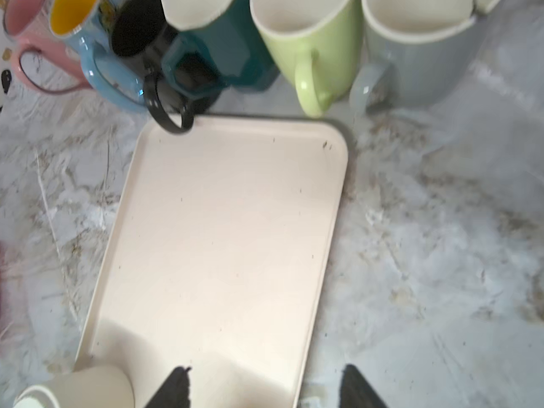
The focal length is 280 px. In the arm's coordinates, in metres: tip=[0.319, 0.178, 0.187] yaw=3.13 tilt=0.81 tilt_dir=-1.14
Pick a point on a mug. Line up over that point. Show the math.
Mug: at (319, 34)
Spot straight below the gripper: (342, 327)
Offset right in the image ≈ 0.015 m (as if seen from straight overhead; perspective puts the point's pixel left of the landing spot)
Offset up in the image ≈ 0.186 m
Image right, in the arm's axes = (cos(yaw), sin(yaw)) = (cos(3.13), sin(3.13)) = (-1.000, 0.012)
Image up, in the arm's axes = (-sin(yaw), cos(yaw)) = (-0.012, -1.000)
Move = offset right * image right + offset up * image up = 0.015 * (-1.000, 0.012) + 0.186 * (-0.012, -1.000) = (-0.017, -0.186) m
Target = tip + move = (0.319, 0.178) + (-0.017, -0.186) = (0.302, -0.008) m
Distance to move = sqrt((-0.017)^2 + (-0.186)^2) = 0.187 m
Already lined up (within 0.02 m)? 0.187 >= 0.02, so no
